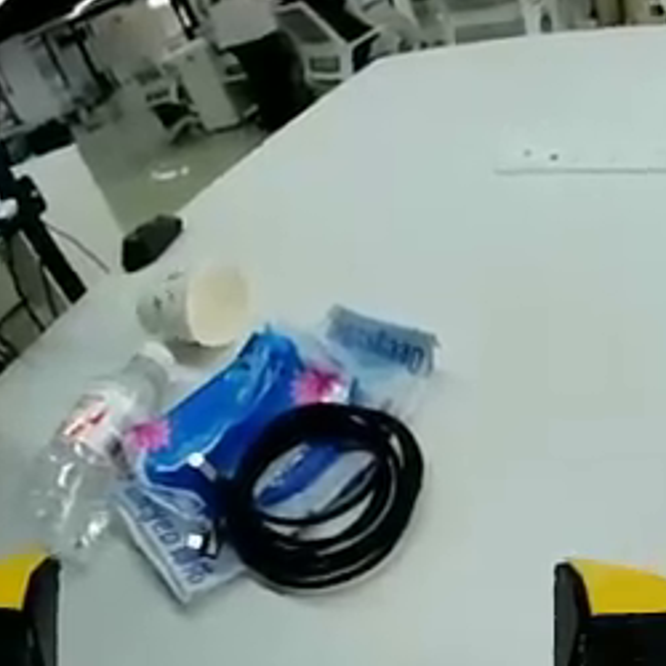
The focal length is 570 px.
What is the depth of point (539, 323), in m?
0.35
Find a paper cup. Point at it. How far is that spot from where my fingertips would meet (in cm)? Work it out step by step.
Where the fingertips would meet: pixel (339, 530), depth ~ 12.8 cm
Paper cup: pixel (195, 305), depth ~ 44.2 cm
Forward = object depth - fingertip depth = 44.2 - 12.8 = 31.4 cm
Right of the fingertips ~ -8.8 cm
Down from the fingertips ~ -5.2 cm
Straight-line distance = sqrt(forward**2 + right**2 + down**2) = sqrt(31.4**2 + (-8.8)**2 + (-5.2)**2) = 33.0 cm
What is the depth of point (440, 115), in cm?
73.0
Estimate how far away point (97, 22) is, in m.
4.29
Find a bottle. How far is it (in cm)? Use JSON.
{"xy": [70, 483], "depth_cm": 35.6}
